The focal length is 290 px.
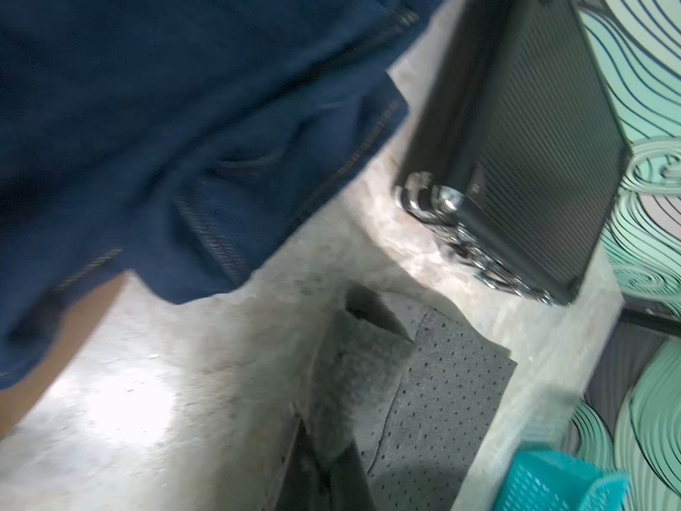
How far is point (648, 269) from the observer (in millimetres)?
602

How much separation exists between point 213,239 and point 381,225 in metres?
0.153

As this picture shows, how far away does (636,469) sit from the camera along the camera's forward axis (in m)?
0.629

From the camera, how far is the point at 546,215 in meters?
0.306

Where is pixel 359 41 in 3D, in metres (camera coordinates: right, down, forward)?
(0.011, -0.128, 0.184)

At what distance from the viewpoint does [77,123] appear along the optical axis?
13.0 centimetres

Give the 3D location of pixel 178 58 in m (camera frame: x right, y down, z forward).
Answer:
(-0.087, -0.098, 0.146)

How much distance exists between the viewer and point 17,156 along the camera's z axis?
121 millimetres

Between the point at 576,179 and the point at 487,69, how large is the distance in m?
0.184

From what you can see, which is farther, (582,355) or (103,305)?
(582,355)

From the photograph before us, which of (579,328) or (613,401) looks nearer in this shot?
(579,328)

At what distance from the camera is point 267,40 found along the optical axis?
163mm

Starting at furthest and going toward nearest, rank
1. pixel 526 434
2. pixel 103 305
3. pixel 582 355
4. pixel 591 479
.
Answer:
pixel 582 355 > pixel 526 434 > pixel 591 479 > pixel 103 305

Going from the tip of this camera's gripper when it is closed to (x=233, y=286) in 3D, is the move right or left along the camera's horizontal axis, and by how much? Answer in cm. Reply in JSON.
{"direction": "left", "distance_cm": 6.0}

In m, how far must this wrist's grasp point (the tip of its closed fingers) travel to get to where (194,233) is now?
0.114

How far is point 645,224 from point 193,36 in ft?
2.292

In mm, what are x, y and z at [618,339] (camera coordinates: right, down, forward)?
(652, 185, 721)

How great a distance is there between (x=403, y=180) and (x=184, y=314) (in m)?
0.199

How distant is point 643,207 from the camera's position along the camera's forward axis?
49.1 centimetres

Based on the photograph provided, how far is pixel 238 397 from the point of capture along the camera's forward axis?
0.717ft

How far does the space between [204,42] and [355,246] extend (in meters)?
0.168

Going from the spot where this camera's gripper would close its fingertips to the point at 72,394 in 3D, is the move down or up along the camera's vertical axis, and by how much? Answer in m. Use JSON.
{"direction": "down", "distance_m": 0.028}

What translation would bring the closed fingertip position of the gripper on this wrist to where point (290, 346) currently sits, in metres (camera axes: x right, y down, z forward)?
(-0.036, 0.020, 0.141)

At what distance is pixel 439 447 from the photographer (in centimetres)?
31.6

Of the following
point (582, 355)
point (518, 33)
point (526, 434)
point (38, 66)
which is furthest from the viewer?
point (582, 355)

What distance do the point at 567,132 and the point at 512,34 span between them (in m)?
0.123

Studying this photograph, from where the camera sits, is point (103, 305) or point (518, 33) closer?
point (103, 305)
